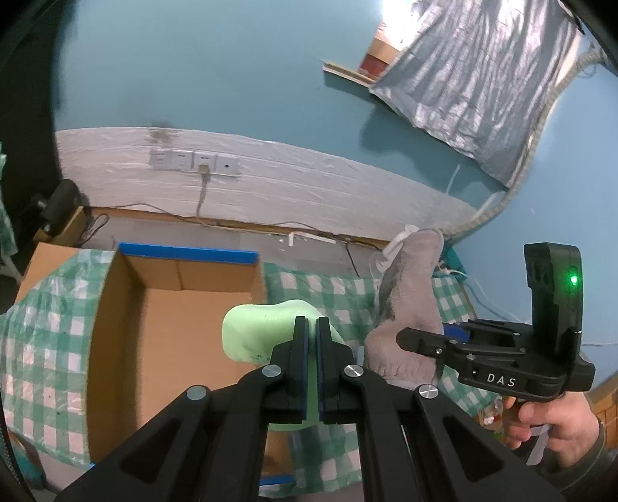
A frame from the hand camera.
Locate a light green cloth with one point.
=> (263,330)
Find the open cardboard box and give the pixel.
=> (180,349)
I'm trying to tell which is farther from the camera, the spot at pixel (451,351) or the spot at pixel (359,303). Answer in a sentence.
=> Of the two, the spot at pixel (451,351) and the spot at pixel (359,303), the farther is the spot at pixel (359,303).
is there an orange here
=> no
